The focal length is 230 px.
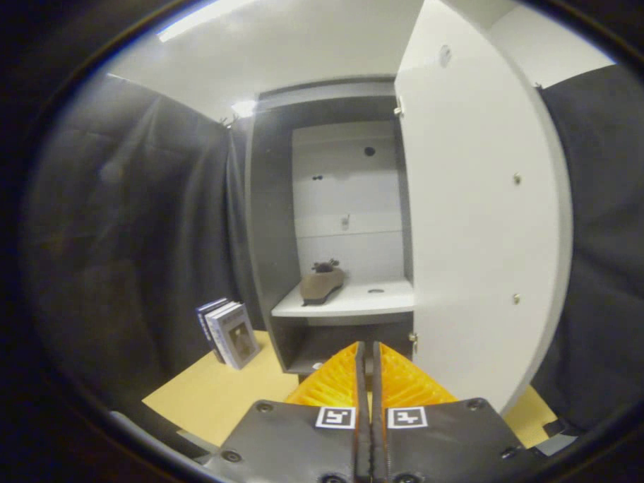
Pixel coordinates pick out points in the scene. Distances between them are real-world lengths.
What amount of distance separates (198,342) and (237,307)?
0.384 m

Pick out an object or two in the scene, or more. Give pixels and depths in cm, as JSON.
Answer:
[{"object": "pale shelf", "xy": [356, 300], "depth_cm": 53.2}, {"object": "shoe cabinet", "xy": [268, 222], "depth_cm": 56.4}, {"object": "table", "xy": [226, 395], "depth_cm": 53.3}]

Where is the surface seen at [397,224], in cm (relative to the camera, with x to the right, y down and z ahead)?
(24.0, -6.3, 70.8)

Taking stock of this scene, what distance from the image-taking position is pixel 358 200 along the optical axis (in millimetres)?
730

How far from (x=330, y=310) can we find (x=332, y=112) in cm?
59.7

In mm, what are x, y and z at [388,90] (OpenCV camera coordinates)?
(126, -409, 417)

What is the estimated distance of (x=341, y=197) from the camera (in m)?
0.740

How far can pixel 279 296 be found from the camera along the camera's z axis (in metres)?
0.575

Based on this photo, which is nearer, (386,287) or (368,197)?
(386,287)

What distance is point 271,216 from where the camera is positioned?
0.587 metres

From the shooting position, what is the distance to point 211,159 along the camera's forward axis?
1.112 meters

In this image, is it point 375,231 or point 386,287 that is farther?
point 375,231

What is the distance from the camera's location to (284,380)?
63.0 centimetres

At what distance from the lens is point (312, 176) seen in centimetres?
75.2

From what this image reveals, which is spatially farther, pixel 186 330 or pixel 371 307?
pixel 186 330

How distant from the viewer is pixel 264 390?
575 millimetres

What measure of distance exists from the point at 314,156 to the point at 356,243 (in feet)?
1.205

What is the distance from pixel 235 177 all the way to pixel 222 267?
1.797ft
